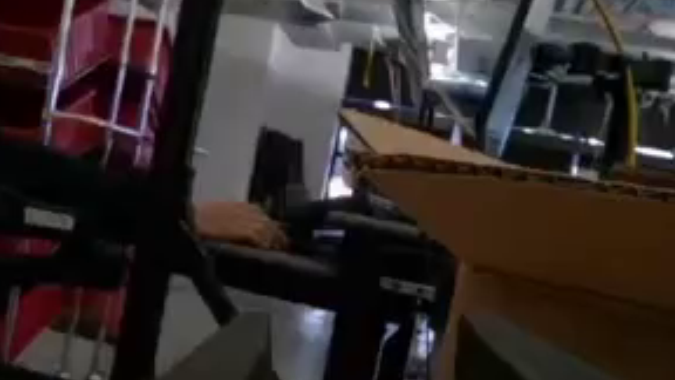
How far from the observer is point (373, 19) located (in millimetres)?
4182

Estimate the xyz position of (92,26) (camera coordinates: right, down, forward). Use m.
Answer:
(-0.814, -0.539, 2.492)

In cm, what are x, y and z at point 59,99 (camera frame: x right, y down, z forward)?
(-88.1, -28.6, 236.6)

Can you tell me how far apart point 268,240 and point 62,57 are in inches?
55.35

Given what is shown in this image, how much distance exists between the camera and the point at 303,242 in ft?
3.917

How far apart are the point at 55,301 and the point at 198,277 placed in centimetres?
220.4

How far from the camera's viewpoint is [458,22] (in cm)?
410.5

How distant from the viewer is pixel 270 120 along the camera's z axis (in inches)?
159.81

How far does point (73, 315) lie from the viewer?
2.832 meters

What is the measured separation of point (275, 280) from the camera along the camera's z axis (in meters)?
1.164

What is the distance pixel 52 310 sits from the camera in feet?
9.076

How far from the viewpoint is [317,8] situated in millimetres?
4121

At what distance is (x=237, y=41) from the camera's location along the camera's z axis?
4032mm

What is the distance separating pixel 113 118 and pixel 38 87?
0.367 m

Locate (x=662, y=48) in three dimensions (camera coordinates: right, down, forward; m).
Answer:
(1.735, -0.761, 4.230)
